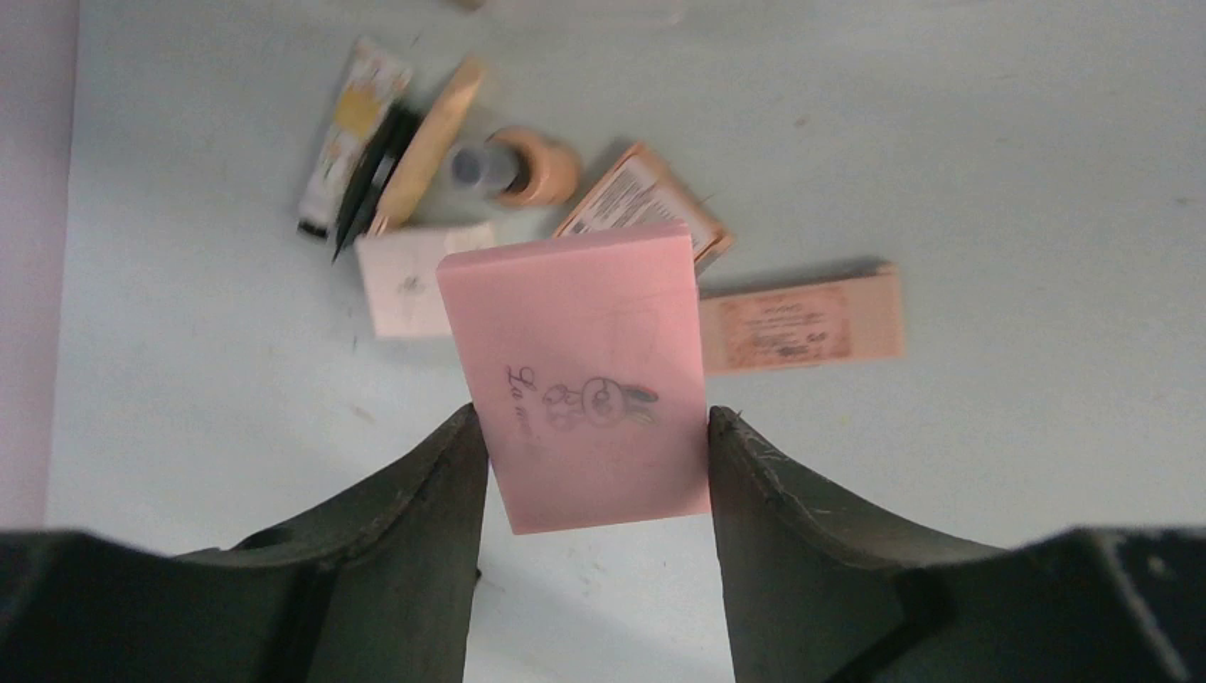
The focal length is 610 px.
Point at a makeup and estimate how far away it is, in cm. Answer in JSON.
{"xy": [822, 323], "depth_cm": 30.1}
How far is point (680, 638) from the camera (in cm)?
37.8
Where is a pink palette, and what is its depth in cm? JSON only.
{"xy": [571, 306], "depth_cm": 12.1}
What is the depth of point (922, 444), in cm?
31.1
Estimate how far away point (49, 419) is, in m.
0.50
